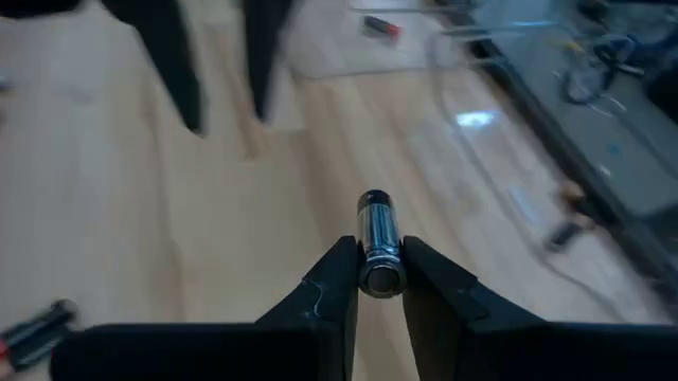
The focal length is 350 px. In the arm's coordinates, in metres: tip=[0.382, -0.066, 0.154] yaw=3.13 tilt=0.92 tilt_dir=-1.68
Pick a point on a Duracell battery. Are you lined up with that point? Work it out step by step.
Duracell battery: at (57, 316)
Spot straight below the gripper: (375, 251)
Gap right in the picture ≈ -0.173 m
Gap up in the picture ≈ 0.005 m, after correcting for the viewing angle (in raw pixels, the point is below the landing spot)
Picture right, in the arm's axes = (cos(yaw), sin(yaw)) = (cos(3.13), sin(3.13)) = (-1.000, 0.012)
Picture up, in the arm's axes = (-sin(yaw), cos(yaw)) = (-0.012, -1.000)
Move = gap right * picture right + gap up * picture up = -0.173 * (-1.000, 0.012) + 0.005 * (-0.012, -1.000) = (0.173, -0.007) m
New position = tip + move = (0.382, -0.066) + (0.173, -0.007) = (0.555, -0.073) m
Length of the move = sqrt(0.173^2 + (-0.007)^2) = 0.173 m
Lined up (within 0.02 m)? 0.173 >= 0.02, so no
